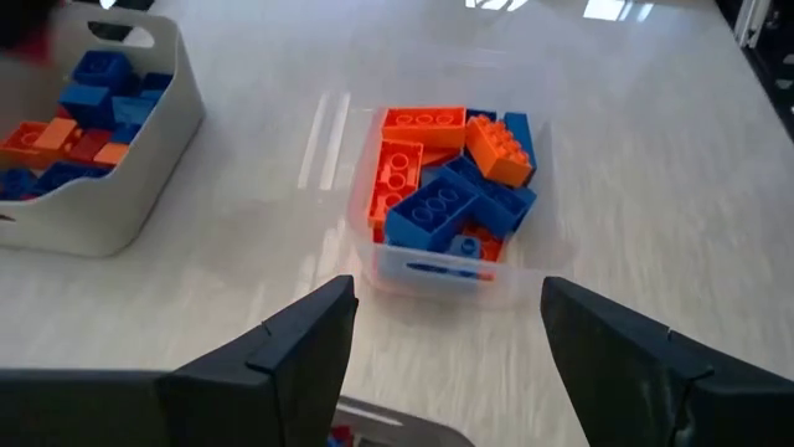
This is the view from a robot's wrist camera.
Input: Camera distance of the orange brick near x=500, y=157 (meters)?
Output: It's about 0.285 meters away.
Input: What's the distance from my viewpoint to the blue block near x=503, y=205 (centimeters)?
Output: That's 27.9 centimeters.
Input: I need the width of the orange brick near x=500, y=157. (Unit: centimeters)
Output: roughly 3.3 centimeters
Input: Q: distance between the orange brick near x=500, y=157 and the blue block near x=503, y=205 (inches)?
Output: Roughly 1.4 inches.
